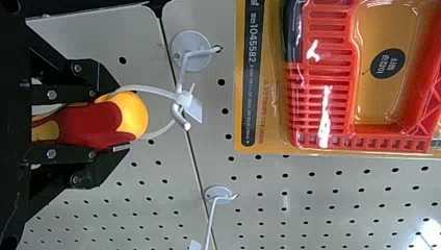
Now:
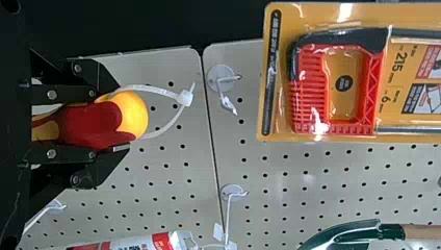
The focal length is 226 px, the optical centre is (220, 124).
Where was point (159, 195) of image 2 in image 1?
[131, 195]
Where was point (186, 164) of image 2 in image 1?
[158, 162]
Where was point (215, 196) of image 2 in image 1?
[199, 198]
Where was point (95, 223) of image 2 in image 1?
[65, 222]
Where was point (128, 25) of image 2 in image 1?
out of view
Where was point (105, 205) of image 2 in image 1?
[72, 205]
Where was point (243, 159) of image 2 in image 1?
[230, 158]
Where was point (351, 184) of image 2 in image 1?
[370, 189]
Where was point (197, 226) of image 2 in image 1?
[180, 227]
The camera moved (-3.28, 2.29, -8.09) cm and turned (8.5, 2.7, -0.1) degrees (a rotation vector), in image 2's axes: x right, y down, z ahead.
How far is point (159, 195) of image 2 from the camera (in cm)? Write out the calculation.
In image 1: (131, 195)
Lens distortion: small
Corrected for the turn = (131, 195) rotated by (-8.5, -2.7, 0.1) degrees = (112, 236)
Disparity in x = 112 - 159 = -47 px
Pixels from centre = 112 - 220 = -108 px
Depth = (focal length * move right - pixels from centre * move ahead) / disparity = (226 * (-3.28) - (-108) * (-8.09)) / (-47) = (-741.28 - 873.72) / (-47) = -1615 / (-47) = 34.4 cm
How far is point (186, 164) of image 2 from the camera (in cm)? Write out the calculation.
In image 1: (158, 162)
Lens distortion: small
Corrected for the turn = (158, 162) rotated by (-8.5, -2.7, 0.1) degrees = (144, 198)
Disparity in x = 144 - 186 = -42 px
Pixels from centre = 144 - 220 = -76 px
Depth = (focal length * move right - pixels from centre * move ahead) / disparity = (226 * (-3.28) - (-76) * (-8.09)) / (-42) = (-741.28 - 614.84) / (-42) = -1356.12 / (-42) = 32.3 cm
